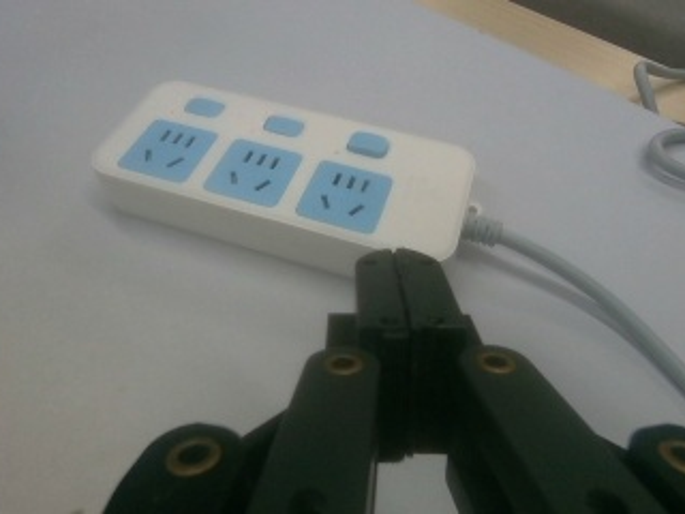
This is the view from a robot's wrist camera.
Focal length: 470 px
Comparing point (41, 125) with point (534, 305), the nearer to the camera is point (534, 305).
The 3D distance between point (260, 121) and point (99, 328) comes to 11.8 cm.
From the camera, point (88, 144) is more distant than point (183, 343) by 6.3 cm.
